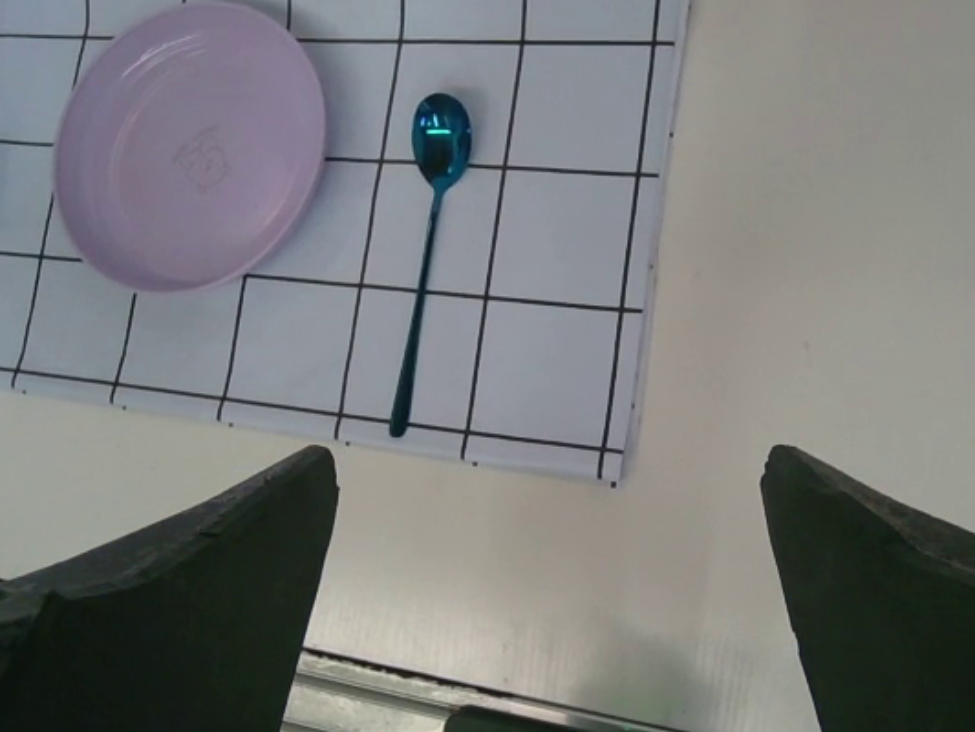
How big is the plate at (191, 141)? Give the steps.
True span ~ 19.2 cm
Edges: (190, 4), (190, 288)
Span in the image = 288 - 4 = 284 px
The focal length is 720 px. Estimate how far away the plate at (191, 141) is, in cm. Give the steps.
Distance = focal length * true span / span in the image = 720 * 19.2 / 284 = 48.7 cm
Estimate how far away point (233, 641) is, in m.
0.101
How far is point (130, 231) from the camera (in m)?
0.479
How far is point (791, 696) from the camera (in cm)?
37.7
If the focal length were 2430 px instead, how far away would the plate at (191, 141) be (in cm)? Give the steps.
Distance = focal length * true span / span in the image = 2430 * 19.2 / 284 = 164.3 cm
